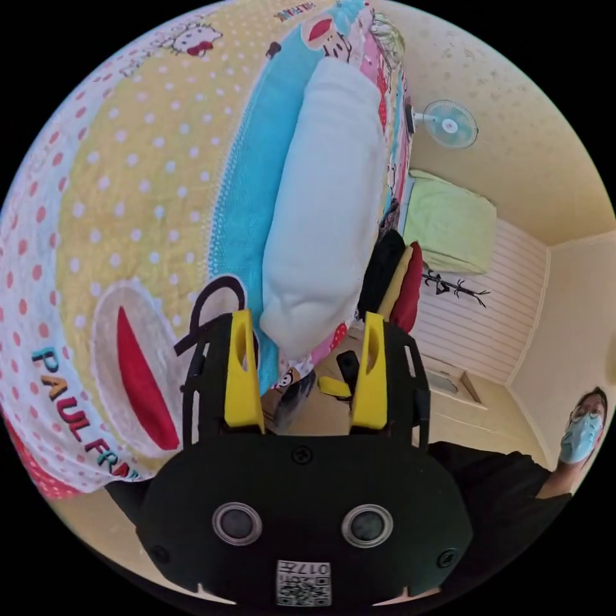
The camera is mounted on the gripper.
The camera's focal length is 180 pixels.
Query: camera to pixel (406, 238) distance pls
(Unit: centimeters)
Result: Approx. 157 centimeters.
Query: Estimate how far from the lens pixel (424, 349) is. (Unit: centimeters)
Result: Approx. 198 centimeters.
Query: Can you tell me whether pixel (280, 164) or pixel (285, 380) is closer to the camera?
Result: Pixel (280, 164).
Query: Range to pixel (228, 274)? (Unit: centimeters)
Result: Approx. 13 centimeters.
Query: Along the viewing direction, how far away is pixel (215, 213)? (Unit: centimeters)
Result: Approx. 10 centimeters.
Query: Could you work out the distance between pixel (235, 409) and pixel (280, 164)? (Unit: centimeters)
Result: Approx. 19 centimeters.
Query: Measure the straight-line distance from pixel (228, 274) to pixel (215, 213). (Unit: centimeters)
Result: Approx. 5 centimeters.
